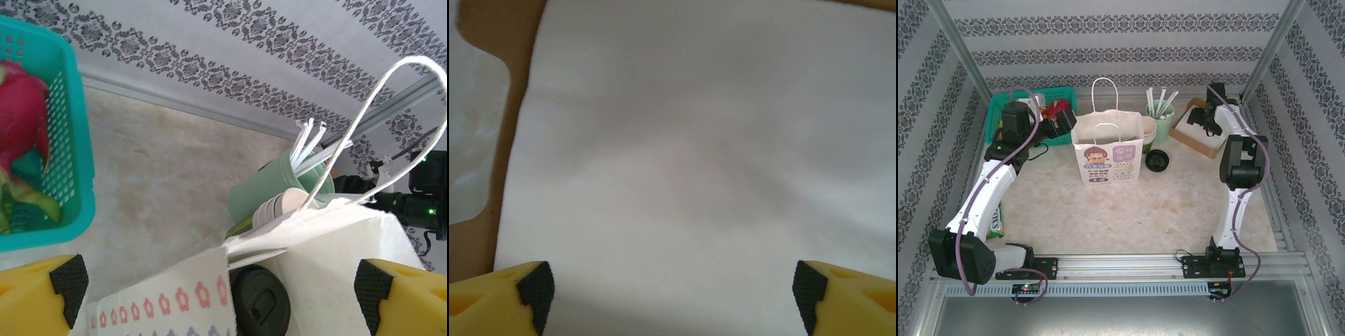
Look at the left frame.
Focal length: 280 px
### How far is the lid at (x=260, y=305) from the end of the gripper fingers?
24.4 centimeters

